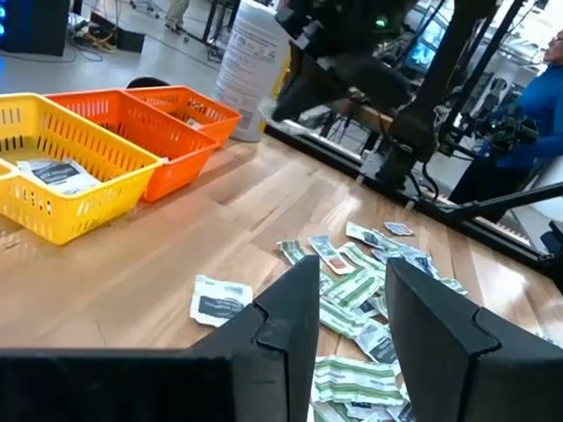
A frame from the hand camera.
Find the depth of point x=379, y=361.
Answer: 326 mm
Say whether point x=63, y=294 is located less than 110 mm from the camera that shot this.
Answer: No
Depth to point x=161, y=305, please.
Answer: 302 mm
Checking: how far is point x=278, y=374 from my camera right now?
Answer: 53 mm
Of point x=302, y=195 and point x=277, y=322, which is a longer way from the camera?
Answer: Point x=302, y=195
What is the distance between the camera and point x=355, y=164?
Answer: 789 mm
